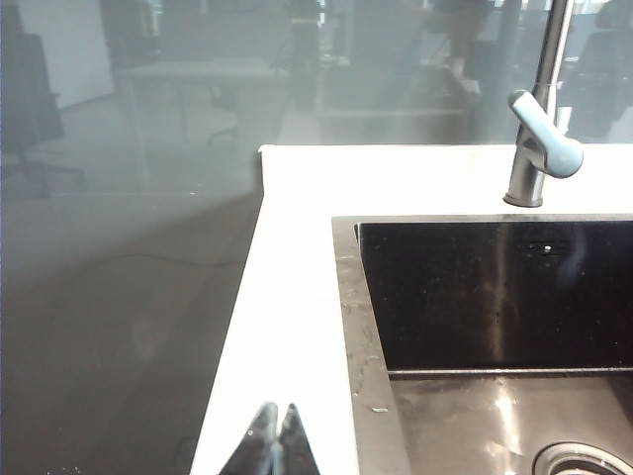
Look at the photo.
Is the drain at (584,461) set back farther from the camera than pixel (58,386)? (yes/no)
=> no
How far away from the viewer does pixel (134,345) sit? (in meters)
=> That's 0.727 meters.
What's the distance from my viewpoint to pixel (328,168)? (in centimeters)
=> Pixel (328,168) sits about 60.3 centimeters away.
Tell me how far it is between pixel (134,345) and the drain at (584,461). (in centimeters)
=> Close to 63.3 centimeters.
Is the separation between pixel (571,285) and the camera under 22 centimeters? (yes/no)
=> no
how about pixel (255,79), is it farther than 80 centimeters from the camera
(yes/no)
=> no
